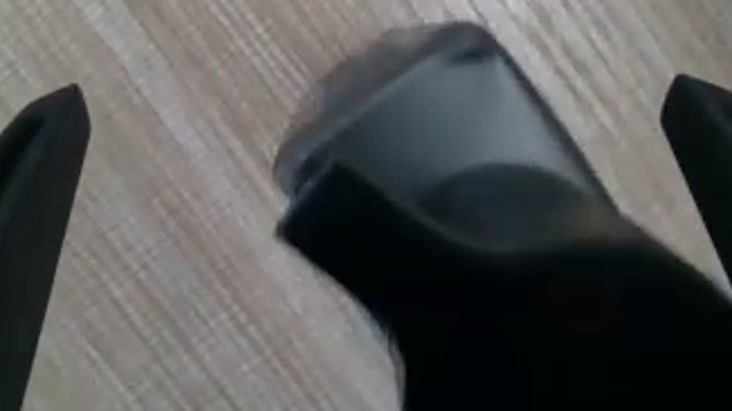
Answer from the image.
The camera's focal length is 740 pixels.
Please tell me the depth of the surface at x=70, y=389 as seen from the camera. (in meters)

Roughly 0.187 meters from the viewpoint.

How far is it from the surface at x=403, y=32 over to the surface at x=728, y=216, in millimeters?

Best guess: 90 millimeters.

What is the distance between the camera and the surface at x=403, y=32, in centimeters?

Close to 17.5 centimeters.

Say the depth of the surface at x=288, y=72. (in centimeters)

Approximately 17.5 centimeters.

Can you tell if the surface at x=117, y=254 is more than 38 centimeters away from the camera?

Nope.

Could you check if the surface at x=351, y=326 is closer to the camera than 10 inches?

Yep.

